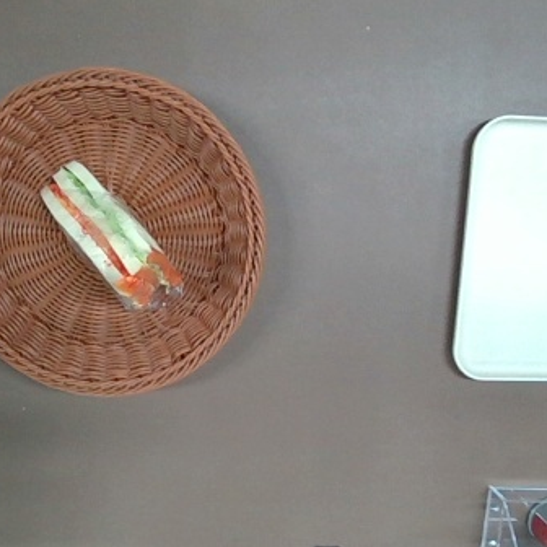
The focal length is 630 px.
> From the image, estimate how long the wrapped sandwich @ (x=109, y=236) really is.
15 cm
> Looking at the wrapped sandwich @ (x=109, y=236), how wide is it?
5 cm
